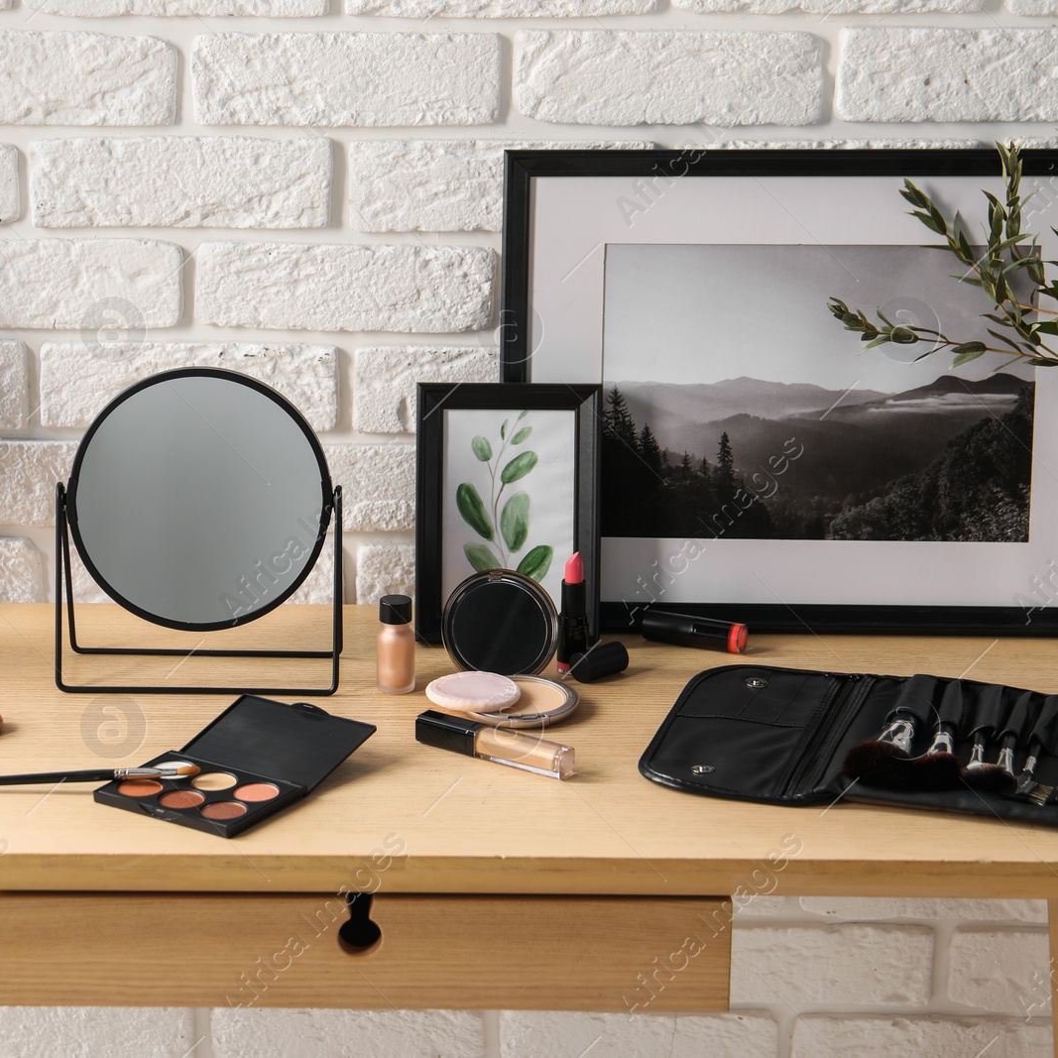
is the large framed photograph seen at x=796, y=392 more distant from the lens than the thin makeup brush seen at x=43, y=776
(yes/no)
Yes

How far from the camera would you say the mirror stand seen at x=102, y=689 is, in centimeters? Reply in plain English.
The camera sees the mirror stand seen at x=102, y=689 at a depth of 97.8cm.

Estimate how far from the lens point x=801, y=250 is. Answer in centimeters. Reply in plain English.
Relative to the camera, point x=801, y=250 sits at a depth of 106.5cm.

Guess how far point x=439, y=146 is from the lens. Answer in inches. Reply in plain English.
The depth of point x=439, y=146 is 42.3in.

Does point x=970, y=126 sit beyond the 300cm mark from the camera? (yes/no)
No

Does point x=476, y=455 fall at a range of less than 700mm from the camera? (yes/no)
No

